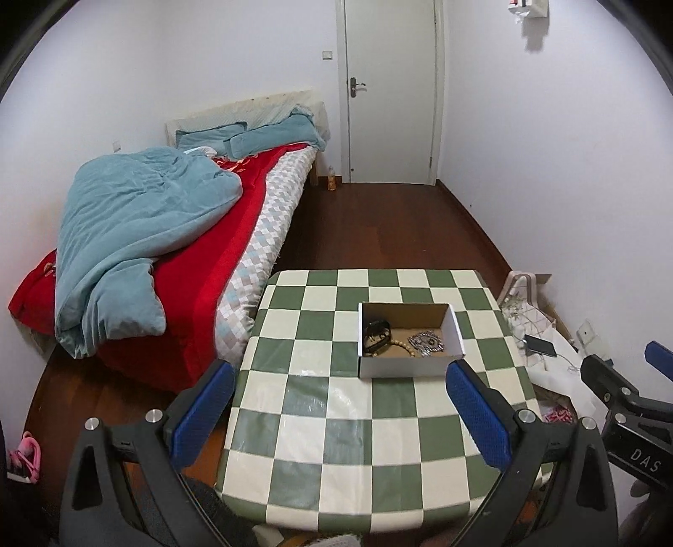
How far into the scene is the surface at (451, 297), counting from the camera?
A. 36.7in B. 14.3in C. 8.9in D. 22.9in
D
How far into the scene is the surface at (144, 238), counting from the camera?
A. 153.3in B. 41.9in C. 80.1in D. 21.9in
D
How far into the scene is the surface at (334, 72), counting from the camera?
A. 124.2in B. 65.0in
B
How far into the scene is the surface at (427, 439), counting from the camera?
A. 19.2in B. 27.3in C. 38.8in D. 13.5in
D
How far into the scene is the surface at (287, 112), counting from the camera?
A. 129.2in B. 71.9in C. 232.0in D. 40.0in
B
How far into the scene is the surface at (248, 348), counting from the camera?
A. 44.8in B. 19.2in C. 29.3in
B
